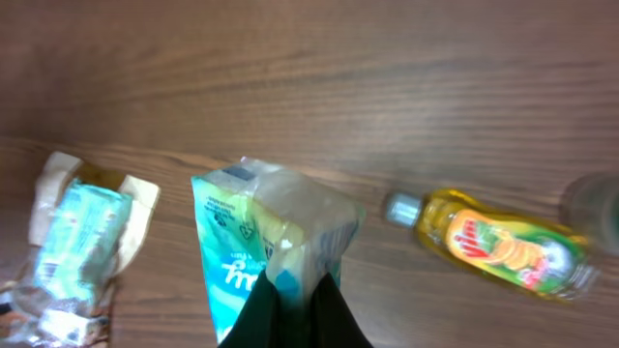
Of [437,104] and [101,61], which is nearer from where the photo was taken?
[437,104]

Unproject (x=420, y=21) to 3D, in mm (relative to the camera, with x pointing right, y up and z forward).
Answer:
(111, 147, 304)

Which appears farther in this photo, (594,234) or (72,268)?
(72,268)

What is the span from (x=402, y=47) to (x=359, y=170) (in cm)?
12.8

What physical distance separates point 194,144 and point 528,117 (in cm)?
33.5

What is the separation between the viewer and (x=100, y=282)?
0.343 metres

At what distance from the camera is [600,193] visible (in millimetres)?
240

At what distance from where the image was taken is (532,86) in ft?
0.925

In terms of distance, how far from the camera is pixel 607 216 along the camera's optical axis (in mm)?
221

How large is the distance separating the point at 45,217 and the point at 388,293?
0.390 m

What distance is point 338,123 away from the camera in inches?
12.54

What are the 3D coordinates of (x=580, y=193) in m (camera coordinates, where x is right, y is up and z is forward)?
(0.233, -0.018, 0.264)

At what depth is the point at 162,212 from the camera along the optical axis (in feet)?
1.175

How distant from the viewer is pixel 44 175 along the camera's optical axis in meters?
0.378

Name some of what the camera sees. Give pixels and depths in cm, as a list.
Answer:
- yellow bottle [503, 246]: 24.4 cm

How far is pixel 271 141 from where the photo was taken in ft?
1.092

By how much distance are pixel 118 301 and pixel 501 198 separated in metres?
0.431
